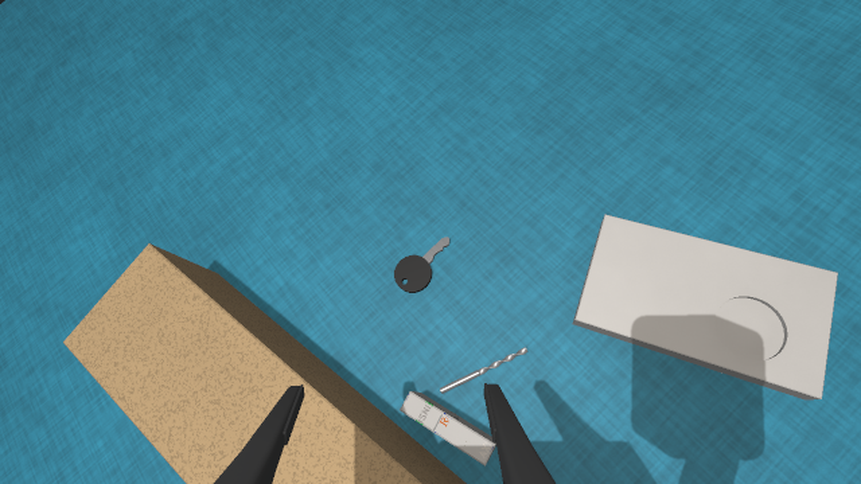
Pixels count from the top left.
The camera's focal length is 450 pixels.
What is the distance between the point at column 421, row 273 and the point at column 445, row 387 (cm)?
7 centimeters

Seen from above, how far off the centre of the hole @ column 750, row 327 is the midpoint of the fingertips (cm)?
16 centimeters

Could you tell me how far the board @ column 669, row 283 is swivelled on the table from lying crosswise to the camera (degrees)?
21°

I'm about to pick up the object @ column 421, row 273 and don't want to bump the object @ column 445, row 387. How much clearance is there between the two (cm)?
6 centimeters

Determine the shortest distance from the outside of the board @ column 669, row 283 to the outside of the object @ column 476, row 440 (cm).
8 centimeters

